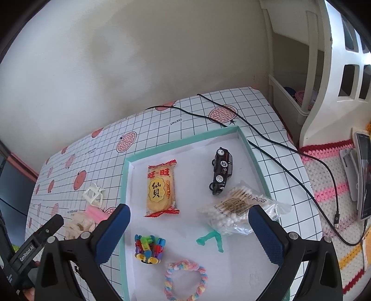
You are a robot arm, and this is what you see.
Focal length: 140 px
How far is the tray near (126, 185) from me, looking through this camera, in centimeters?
25.3 cm
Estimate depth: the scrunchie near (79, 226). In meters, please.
0.223 m
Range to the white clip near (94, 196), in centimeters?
25.7 cm
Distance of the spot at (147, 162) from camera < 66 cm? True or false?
True
